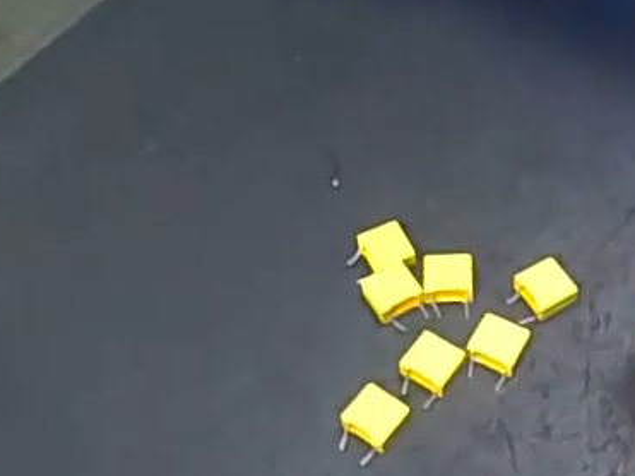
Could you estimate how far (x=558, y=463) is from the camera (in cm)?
23.3

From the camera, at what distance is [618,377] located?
0.244 metres

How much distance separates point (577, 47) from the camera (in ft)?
1.019

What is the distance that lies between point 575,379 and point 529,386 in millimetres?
12

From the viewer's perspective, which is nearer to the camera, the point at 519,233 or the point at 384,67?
the point at 519,233

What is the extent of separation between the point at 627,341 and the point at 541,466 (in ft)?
0.137

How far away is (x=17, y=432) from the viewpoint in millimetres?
267

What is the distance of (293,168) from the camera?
29.9 cm

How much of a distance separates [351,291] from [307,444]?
0.046 metres

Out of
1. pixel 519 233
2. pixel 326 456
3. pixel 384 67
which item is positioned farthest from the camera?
pixel 384 67

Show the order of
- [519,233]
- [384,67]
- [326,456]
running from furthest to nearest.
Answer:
[384,67], [519,233], [326,456]

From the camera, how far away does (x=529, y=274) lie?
0.846 ft

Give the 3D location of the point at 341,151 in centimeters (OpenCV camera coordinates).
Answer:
(0.8, -2.6, 29.5)

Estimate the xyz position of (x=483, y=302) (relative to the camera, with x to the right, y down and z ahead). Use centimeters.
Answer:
(4.5, 1.7, 26.1)

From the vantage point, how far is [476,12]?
12.56 inches

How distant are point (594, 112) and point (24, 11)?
0.196 meters

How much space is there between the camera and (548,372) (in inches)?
9.71

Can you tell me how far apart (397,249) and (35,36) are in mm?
157

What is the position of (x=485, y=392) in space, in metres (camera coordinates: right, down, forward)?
(0.043, 0.040, 0.247)

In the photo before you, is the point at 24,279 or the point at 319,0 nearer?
the point at 24,279

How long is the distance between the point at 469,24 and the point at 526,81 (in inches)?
1.20

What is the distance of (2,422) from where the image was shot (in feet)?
0.883

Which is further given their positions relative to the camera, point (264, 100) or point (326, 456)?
point (264, 100)
